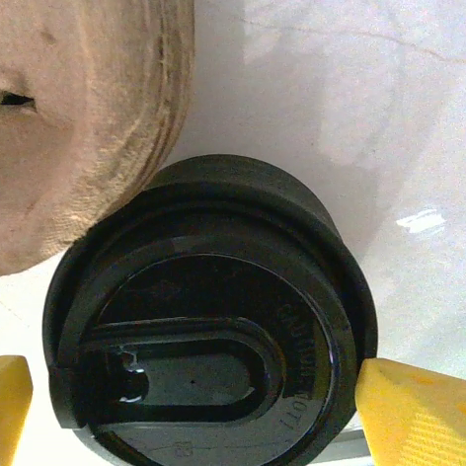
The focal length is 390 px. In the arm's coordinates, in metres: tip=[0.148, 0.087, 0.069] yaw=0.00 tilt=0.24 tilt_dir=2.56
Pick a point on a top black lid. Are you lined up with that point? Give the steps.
Top black lid: pixel (200, 337)
Spot straight below the gripper: (194, 375)
Gap right in the image ≈ 0.002 m
Gap up in the image ≈ 0.013 m
Image right, in the arm's axes = (cos(yaw), sin(yaw)) = (cos(0.00), sin(0.00)) = (1.000, 0.000)
Image up, in the arm's axes = (-sin(yaw), cos(yaw)) = (0.000, 1.000)
Move = gap right × image right + gap up × image up = 0.002 × (1.000, 0.000) + 0.013 × (0.000, 1.000) = (0.002, 0.013) m
New position = tip + move = (0.148, 0.087) + (0.002, 0.013) = (0.150, 0.100) m
Distance to move = √(0.002² + 0.013²) = 0.013 m
Lined up (within 0.02 m)? 0.013 < 0.02, so yes
